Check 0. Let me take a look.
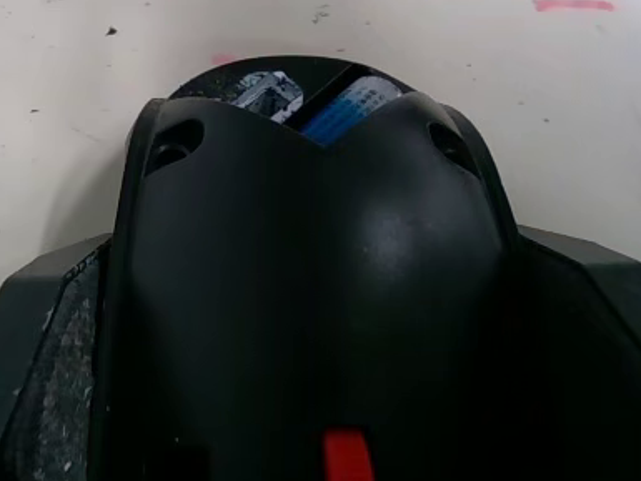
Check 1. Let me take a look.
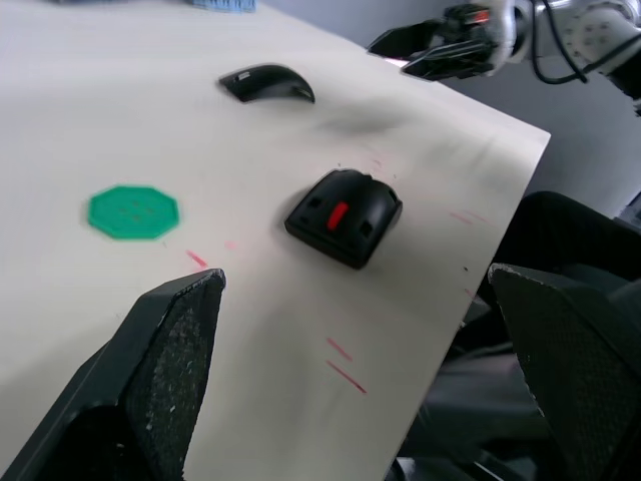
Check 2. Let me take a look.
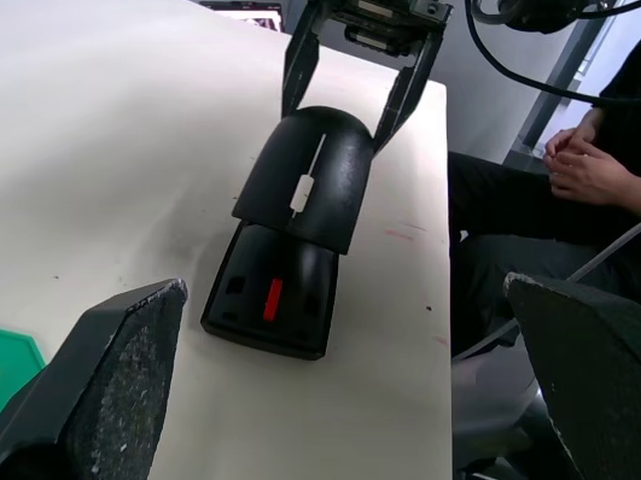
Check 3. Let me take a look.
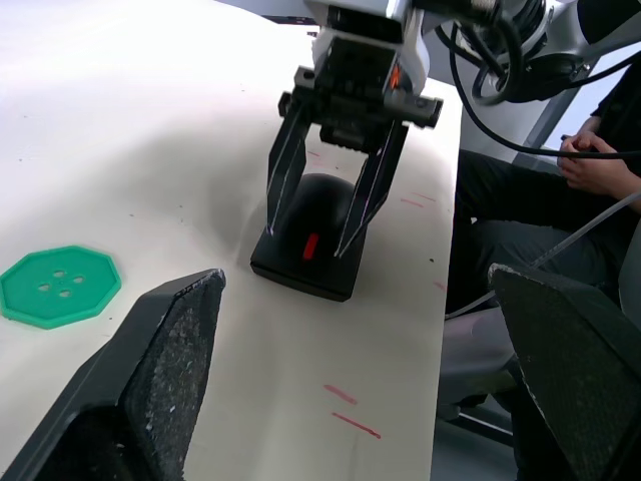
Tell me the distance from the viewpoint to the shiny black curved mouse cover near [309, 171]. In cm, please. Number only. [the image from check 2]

22.5

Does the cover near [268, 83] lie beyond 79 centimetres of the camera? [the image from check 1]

no

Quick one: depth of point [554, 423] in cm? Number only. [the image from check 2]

8.6

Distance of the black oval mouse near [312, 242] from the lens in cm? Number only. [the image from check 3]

23.3

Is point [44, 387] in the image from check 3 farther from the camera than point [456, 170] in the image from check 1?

no

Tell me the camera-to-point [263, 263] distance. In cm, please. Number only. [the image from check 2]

23.3

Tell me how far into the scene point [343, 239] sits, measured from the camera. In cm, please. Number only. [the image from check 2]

21.6

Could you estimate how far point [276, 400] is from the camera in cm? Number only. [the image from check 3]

16.6

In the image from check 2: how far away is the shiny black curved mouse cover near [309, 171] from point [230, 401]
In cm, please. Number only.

10.8

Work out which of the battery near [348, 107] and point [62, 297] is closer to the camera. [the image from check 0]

point [62, 297]

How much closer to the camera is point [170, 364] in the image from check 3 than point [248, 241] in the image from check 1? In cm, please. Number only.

16.5

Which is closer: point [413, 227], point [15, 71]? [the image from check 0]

point [413, 227]

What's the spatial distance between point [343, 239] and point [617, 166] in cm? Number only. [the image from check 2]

83.8

